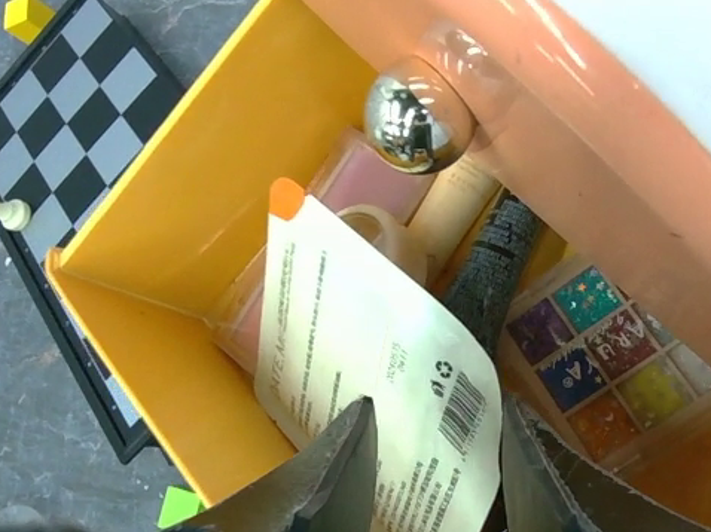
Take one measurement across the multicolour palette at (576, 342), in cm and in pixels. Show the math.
Real span ~ 6.3 cm
Edges: (527, 292), (661, 427)
Apparent span = sqrt((661 - 527)**2 + (427 - 292)**2) = 190 px
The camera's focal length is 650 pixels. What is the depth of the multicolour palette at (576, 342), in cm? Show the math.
Depth = focal length * real span / apparent span = 650 * 6.3 / 190 = 21.6 cm
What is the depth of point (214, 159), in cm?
22.8
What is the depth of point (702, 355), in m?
0.13
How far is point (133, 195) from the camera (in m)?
0.22
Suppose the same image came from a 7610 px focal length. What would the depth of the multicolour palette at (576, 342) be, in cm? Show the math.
Depth = focal length * real span / apparent span = 7610 * 6.3 / 190 = 252.3 cm
